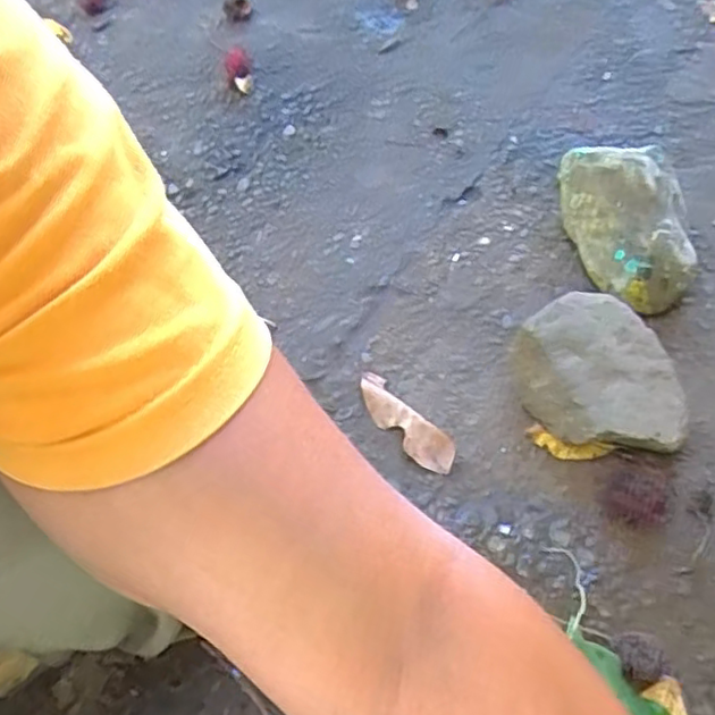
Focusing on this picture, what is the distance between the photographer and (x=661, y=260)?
739 millimetres

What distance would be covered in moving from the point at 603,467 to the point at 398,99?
553 millimetres

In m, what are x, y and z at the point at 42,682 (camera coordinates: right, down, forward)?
(-0.262, 0.270, 0.607)

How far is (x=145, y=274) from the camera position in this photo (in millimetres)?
186

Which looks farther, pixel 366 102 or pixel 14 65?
pixel 366 102

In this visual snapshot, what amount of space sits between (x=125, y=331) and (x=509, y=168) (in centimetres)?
78.6

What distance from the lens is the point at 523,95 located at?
96.1cm

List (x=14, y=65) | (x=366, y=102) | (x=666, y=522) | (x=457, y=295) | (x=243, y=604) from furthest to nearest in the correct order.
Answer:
1. (x=366, y=102)
2. (x=457, y=295)
3. (x=666, y=522)
4. (x=243, y=604)
5. (x=14, y=65)

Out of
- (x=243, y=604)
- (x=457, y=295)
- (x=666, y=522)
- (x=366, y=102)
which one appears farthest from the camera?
(x=366, y=102)

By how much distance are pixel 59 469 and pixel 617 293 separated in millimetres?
676

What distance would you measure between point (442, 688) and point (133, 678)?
485mm

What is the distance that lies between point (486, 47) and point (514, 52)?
1.62 inches

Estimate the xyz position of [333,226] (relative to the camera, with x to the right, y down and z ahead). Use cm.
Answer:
(-2.9, -15.5, 85.4)

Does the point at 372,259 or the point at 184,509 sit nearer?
the point at 184,509

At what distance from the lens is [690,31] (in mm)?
1021

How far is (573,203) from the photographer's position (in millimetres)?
796

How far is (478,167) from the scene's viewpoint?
2.935 feet

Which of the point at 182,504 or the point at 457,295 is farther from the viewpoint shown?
the point at 457,295

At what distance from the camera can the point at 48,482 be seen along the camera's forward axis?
191 millimetres

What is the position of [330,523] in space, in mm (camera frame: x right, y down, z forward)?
(-7, 46, 201)

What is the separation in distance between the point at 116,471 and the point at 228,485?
0.029 m

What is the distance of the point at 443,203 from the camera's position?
2.860 ft

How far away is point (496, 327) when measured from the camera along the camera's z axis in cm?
77.9
